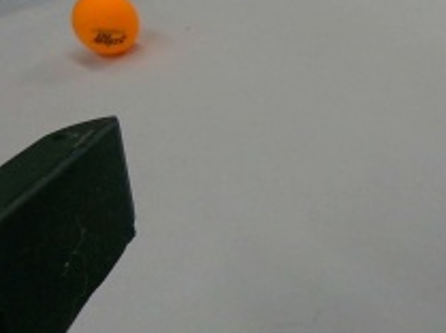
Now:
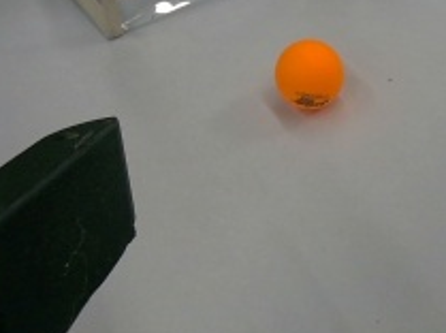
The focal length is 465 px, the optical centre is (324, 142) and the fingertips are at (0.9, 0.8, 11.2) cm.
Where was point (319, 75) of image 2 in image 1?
[113, 13]
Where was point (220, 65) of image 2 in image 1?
[24, 45]
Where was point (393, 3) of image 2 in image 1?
out of view
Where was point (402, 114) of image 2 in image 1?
[199, 45]
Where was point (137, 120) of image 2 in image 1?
out of view
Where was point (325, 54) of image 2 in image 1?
out of view
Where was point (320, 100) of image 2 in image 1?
[118, 35]
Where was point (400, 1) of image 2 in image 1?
out of view
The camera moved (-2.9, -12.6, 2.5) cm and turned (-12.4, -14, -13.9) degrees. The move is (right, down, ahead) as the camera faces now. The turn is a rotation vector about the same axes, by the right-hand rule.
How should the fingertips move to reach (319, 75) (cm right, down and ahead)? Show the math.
Same point in image 1: (113, 13)
Lens distortion: small
With the camera's turn undone = (113, 13) rotated by (12.4, 14, 13.9) degrees = (274, -126)
Shift in y = -126 − 75 = -201 px
Pixels from centre = -126 − 142 = -268 px
Depth = (focal length × move down − pixels from centre × move ahead) ÷ shift = (465 × (-12.6) − (-268) × 2.5) ÷ (-201) = (-5859 − (-670)) ÷ (-201) = -5189 ÷ (-201) = 25.8 cm
Right of the camera = (x − centre x) × depth ÷ focal length = (319 − 324) × 25.8 ÷ 465 = -0.3 cm
Down from the camera = (y − centre y) × depth ÷ focal length = (75 − 142) × 25.8 ÷ 465 = -3.7 cm
From the fingertips = (right, down, depth) − fingertips = (-0.3, -3.7, 25.8) − (0.9, 0.8, 11.2) = (-1.2, -4.5, 14.6) cm
Would closing now pinch that exact spot? no
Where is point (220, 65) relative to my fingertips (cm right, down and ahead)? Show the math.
Same point in image 1: (24, 45)
Lens distortion: small
With the camera's turn undone = (24, 45) rotated by (12.4, 14, 13.9) degrees = (189, -104)
Shift in y = -104 − 65 = -169 px
Pixels from centre = -104 − 142 = -246 px
Depth = (focal length × move down − pixels from centre × move ahead) ÷ shift = (465 × (-12.6) − (-246) × 2.5) ÷ (-169) = (-5859 − (-615)) ÷ (-169) = -5244 ÷ (-169) = 31.0 cm
Right of the camera = (x − centre x) × depth ÷ focal length = (220 − 324) × 31.0 ÷ 465 = -6.9 cm
Down from the camera = (y − centre y) × depth ÷ focal length = (65 − 142) × 31.0 ÷ 465 = -5.1 cm
From the fingertips = (right, down, depth) − fingertips = (-6.9, -5.1, 31.0) − (0.9, 0.8, 11.2) = (-7.8, -5.9, 19.8) cm
Would closing now pinch that exact spot? no
